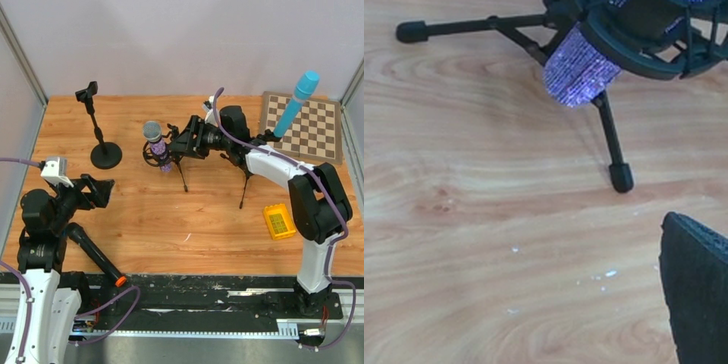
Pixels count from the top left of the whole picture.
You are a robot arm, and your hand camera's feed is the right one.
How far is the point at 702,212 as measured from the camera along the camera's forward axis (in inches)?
19.39

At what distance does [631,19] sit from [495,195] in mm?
165

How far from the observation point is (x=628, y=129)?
0.495m

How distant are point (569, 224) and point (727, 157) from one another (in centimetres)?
17.3

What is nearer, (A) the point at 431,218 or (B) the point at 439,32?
(A) the point at 431,218

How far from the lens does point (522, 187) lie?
42.7 cm

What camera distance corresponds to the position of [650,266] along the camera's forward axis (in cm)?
44.8

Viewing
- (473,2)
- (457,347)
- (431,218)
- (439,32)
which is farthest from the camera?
(473,2)

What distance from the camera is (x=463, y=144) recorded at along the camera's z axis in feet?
1.375

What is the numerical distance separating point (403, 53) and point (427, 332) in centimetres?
19.3

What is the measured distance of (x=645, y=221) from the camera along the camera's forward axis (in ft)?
1.520

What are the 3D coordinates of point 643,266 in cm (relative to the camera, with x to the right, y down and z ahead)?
(6.5, 5.8, 44.5)

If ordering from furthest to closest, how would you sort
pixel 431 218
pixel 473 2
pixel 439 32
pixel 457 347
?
1. pixel 473 2
2. pixel 439 32
3. pixel 431 218
4. pixel 457 347

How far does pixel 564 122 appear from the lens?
18.45 inches

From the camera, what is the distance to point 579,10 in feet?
0.947

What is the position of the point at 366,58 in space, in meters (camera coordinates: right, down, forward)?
(-0.122, -0.084, 0.412)

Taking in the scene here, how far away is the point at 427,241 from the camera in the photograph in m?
0.377

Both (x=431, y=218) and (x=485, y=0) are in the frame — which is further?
(x=485, y=0)

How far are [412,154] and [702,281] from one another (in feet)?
0.980

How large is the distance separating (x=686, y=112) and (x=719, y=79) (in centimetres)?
6.5

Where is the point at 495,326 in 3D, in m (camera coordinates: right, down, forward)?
(-0.031, 0.086, 0.375)
